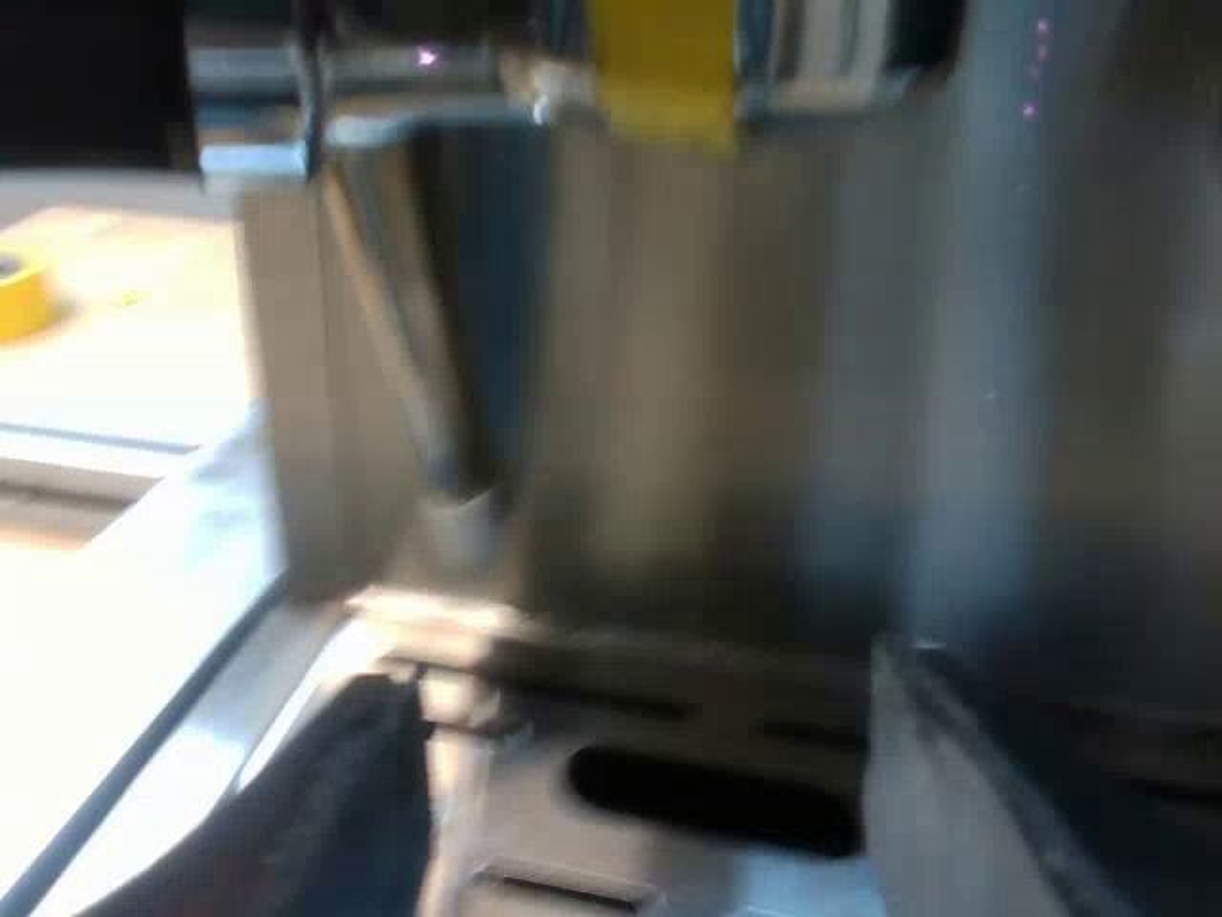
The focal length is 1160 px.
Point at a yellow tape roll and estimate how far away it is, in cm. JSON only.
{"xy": [20, 297], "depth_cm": 50.2}
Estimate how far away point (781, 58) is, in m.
0.127
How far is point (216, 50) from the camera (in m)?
0.127
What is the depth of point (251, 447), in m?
0.328
